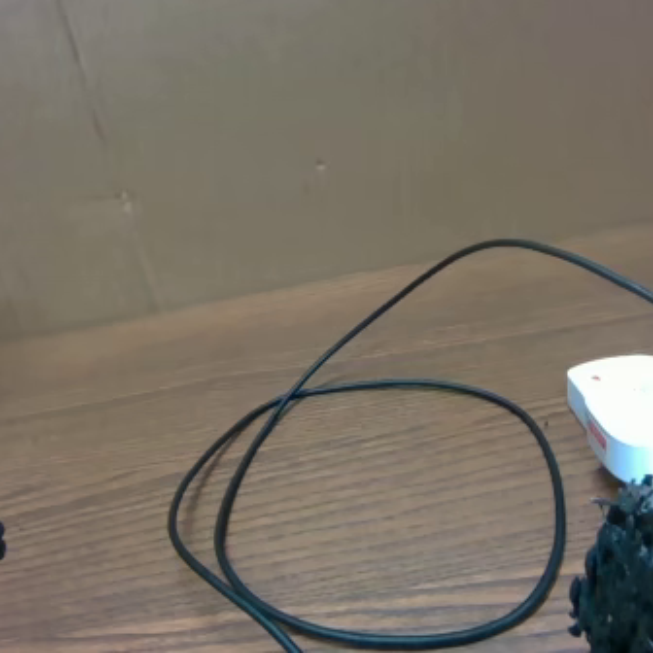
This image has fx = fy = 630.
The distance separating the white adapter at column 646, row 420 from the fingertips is 26 centimetres.
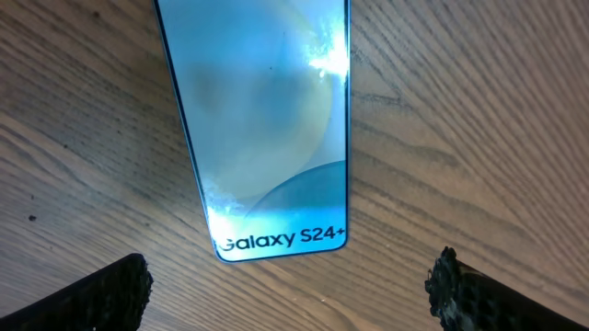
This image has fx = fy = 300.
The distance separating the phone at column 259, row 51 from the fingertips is 9 centimetres.
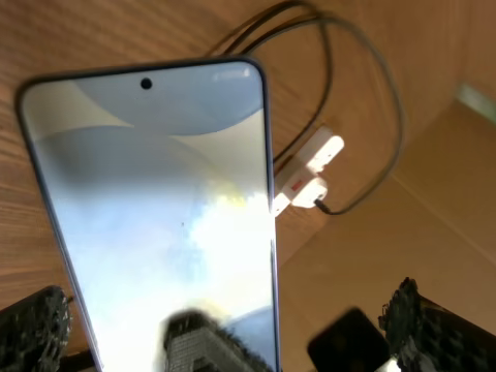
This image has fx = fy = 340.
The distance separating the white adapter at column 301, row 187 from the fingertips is 36 centimetres.
